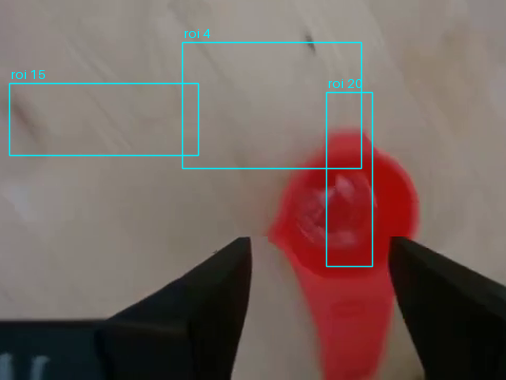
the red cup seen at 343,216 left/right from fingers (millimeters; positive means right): 16
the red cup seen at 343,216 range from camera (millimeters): 159
